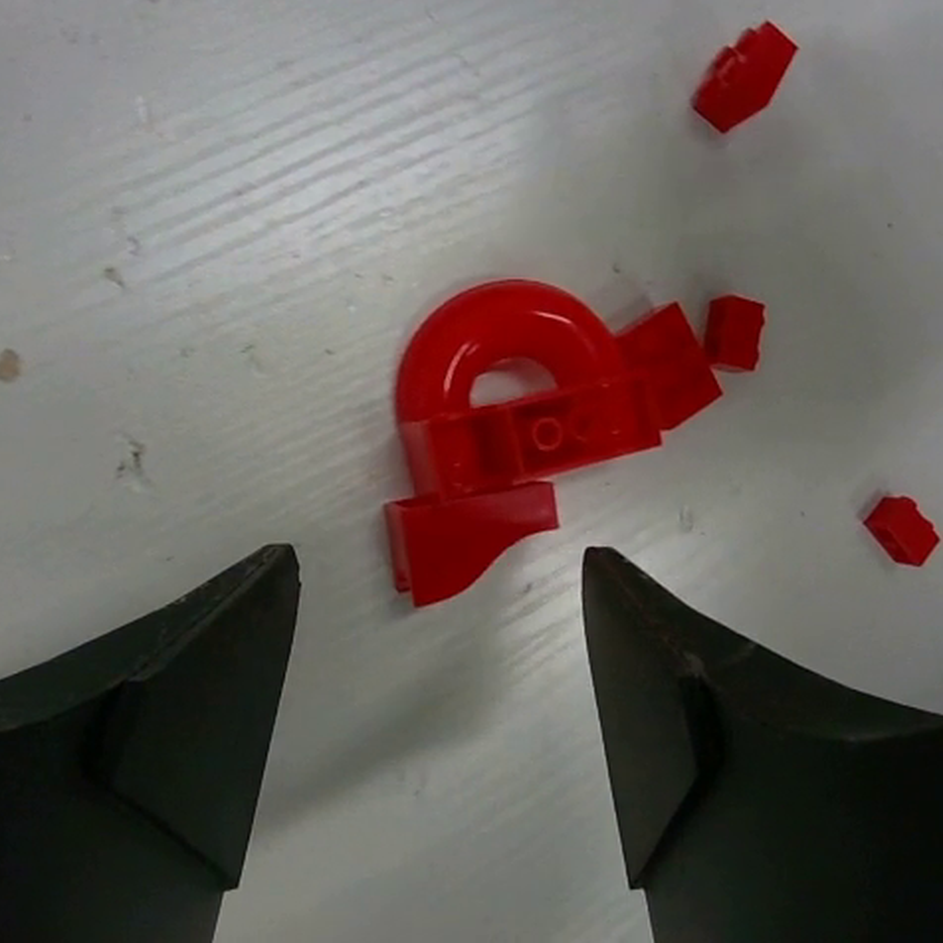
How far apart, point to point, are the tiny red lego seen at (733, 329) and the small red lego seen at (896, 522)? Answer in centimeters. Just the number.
7
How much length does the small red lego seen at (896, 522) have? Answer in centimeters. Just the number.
2
